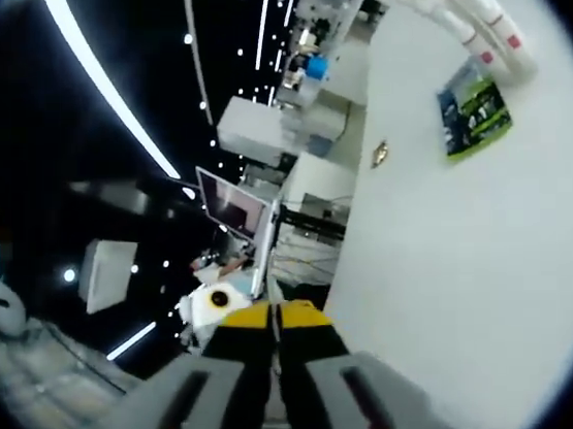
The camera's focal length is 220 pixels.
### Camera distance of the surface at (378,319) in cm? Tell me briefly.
28 centimetres from the camera.

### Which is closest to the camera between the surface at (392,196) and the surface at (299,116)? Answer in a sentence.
The nearer one is the surface at (392,196).

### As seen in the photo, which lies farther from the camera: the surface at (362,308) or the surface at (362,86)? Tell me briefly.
the surface at (362,86)

